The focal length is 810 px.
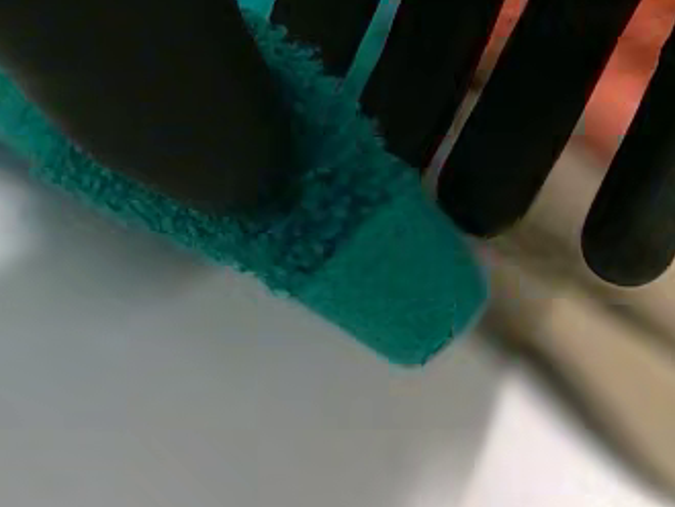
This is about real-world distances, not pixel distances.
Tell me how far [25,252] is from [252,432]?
53mm

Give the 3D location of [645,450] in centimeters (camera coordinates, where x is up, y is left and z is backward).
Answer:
(-4.8, -7.5, -19.1)

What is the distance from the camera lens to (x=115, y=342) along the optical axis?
0.15m

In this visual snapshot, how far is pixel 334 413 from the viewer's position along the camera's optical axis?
0.531 feet

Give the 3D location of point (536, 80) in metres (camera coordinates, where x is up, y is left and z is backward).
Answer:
(0.026, -0.030, -0.121)

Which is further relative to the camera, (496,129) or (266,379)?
(266,379)

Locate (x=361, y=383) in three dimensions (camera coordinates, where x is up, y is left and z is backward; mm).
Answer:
(-28, -5, -171)

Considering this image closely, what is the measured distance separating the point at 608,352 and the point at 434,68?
0.09m

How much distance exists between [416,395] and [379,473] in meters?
0.02

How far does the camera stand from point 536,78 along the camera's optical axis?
12.1cm

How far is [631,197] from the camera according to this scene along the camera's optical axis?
0.386 ft

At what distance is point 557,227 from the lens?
180mm

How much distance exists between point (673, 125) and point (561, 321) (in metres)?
0.08

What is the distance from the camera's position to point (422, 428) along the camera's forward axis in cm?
17.2

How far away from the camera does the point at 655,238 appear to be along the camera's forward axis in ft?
0.38

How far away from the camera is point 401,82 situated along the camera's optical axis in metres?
0.13

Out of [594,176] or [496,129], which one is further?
[594,176]

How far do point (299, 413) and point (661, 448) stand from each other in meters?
0.09

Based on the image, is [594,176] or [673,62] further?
[594,176]

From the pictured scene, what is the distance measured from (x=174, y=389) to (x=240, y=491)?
2.2 cm

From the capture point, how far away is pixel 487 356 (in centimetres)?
19.7
